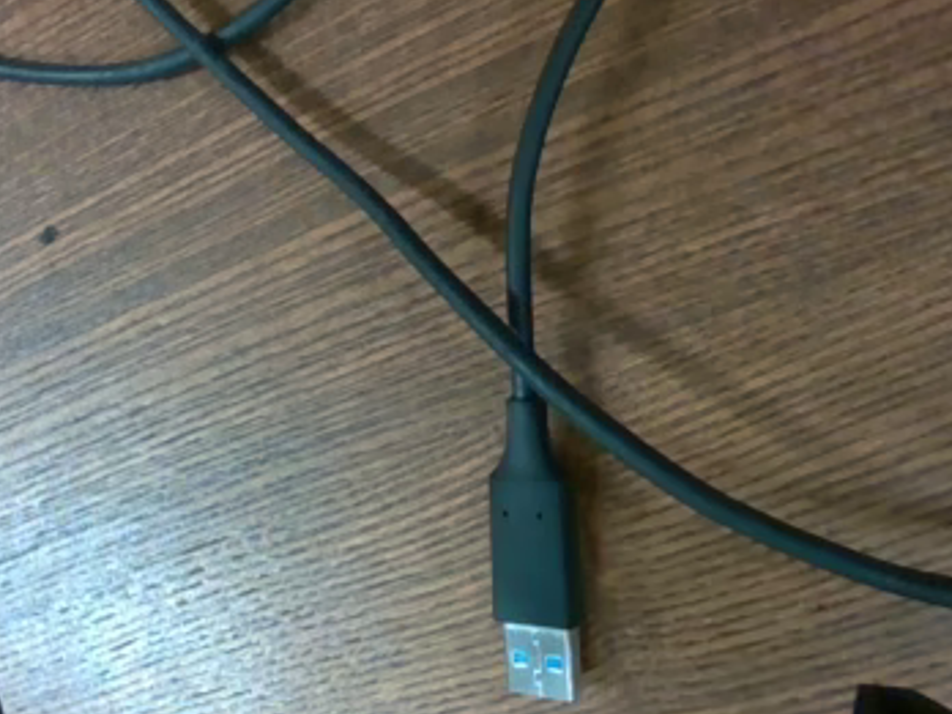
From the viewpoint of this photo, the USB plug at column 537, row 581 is 5.6 in away.
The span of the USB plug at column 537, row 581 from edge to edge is 0.5 in.
